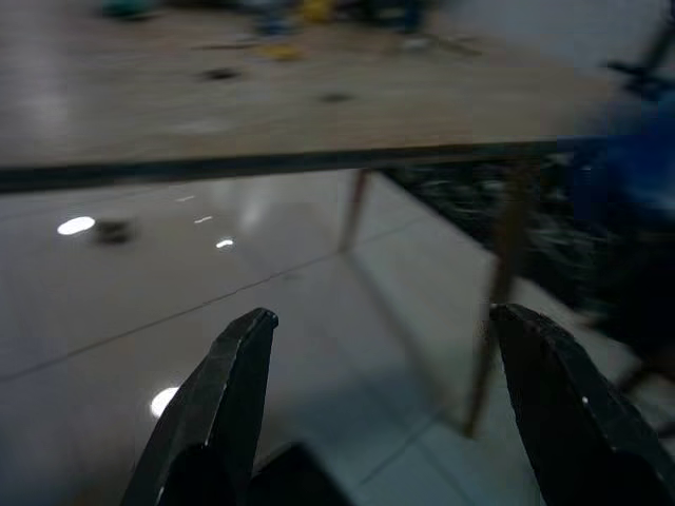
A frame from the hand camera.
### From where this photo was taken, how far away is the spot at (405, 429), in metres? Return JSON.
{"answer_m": 0.922}

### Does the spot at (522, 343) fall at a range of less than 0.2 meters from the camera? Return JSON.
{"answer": true}

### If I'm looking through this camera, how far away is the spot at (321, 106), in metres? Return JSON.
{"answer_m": 0.387}

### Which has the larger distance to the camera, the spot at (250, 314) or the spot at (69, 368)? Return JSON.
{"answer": "spot at (69, 368)"}

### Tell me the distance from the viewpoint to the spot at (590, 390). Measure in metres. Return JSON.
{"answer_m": 0.074}

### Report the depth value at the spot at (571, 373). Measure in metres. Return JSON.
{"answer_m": 0.078}

